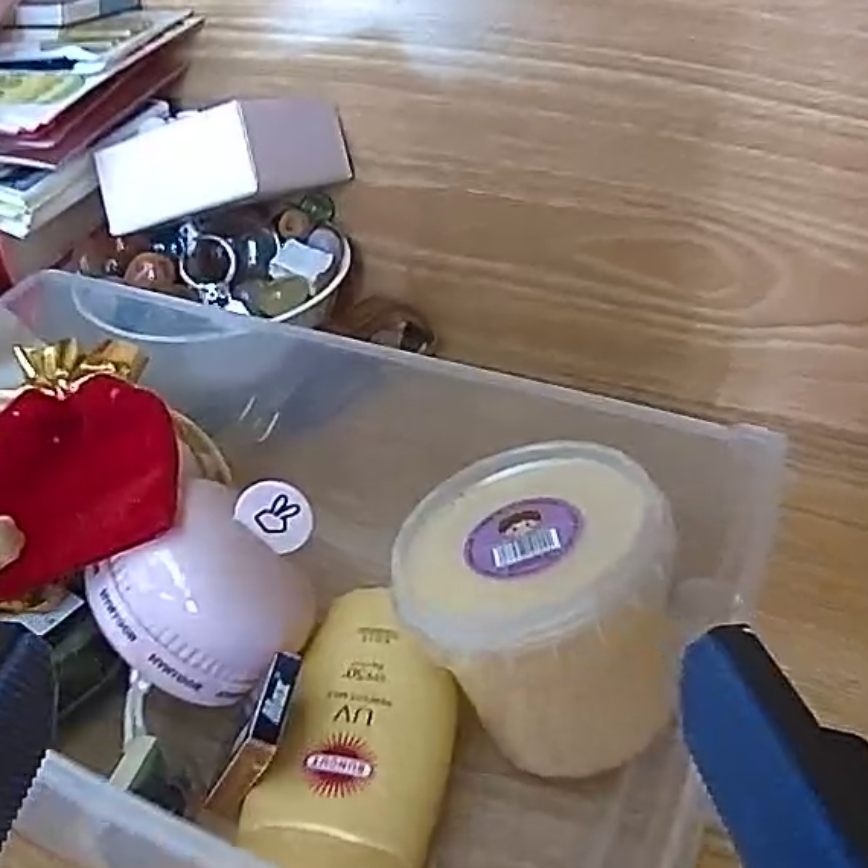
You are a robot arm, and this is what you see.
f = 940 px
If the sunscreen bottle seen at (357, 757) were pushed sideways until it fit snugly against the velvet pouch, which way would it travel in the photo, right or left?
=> left
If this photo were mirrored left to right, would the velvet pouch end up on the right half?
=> yes
